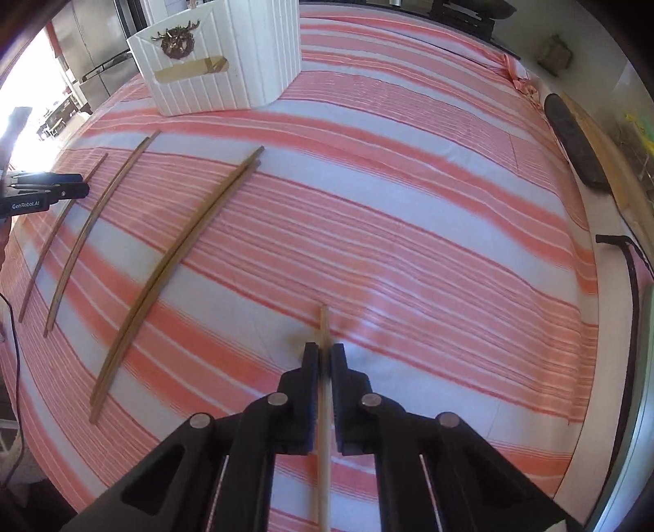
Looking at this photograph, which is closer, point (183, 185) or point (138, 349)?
point (138, 349)

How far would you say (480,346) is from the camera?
0.123 m

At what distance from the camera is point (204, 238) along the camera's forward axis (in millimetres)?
147

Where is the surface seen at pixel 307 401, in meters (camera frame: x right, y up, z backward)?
(-0.005, -0.040, -0.079)

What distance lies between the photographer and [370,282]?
0.137m

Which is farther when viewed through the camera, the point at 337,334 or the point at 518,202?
the point at 518,202

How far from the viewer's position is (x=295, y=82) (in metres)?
0.211

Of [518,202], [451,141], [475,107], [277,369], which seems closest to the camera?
[277,369]

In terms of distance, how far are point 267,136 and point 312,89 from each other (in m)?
0.091

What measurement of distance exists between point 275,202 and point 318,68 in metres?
0.221

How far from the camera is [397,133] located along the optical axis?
0.177 m

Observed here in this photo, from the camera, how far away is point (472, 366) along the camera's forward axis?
0.119 metres

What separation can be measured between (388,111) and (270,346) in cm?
22.1

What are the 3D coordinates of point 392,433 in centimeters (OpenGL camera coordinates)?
(2.0, -4.3, -6.1)

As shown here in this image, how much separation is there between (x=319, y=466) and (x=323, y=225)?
137 mm

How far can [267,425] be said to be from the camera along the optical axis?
0.213 ft

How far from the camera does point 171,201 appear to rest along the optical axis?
0.158m
